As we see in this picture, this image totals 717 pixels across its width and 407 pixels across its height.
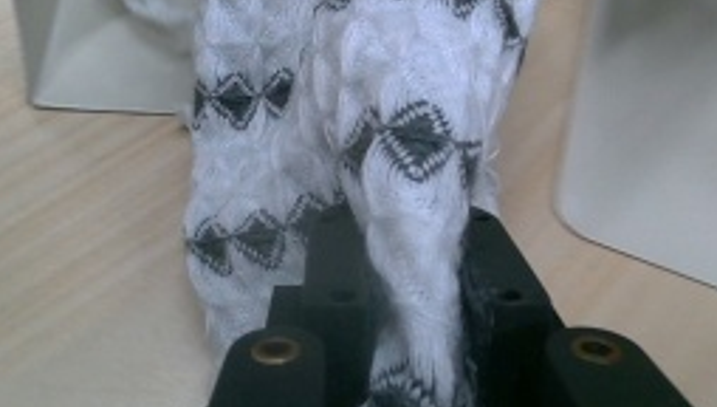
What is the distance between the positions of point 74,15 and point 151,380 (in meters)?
0.104

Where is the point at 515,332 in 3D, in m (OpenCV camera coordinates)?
(0.018, 0.015, 0.072)

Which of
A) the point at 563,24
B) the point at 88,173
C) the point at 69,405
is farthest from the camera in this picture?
the point at 563,24

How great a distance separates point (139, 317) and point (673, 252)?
13.2 cm

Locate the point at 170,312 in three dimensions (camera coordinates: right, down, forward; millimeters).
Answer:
(-41, 23, 130)

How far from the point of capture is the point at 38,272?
0.130m

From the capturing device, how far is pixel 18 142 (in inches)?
5.69

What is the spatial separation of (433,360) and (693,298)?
10.7cm

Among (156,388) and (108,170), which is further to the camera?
(108,170)

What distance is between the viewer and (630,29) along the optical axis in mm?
202

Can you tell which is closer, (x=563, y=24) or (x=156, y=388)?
(x=156, y=388)

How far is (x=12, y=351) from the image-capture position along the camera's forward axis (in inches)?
4.75

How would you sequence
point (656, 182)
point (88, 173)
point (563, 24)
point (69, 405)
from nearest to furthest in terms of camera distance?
point (69, 405) → point (88, 173) → point (656, 182) → point (563, 24)

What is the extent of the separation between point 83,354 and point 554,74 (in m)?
0.149

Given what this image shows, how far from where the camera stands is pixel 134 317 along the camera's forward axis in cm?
12.8

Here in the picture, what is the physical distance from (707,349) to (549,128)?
0.226 ft

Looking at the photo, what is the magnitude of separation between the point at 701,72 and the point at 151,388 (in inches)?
7.33

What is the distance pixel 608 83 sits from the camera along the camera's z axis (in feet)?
0.616

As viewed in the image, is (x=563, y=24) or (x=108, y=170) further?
(x=563, y=24)

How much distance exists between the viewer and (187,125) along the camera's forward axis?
0.153 m

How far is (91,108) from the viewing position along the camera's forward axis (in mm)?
152

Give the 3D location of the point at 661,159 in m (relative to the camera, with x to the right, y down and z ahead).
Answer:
(0.086, -0.012, 0.176)

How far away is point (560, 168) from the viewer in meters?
0.168
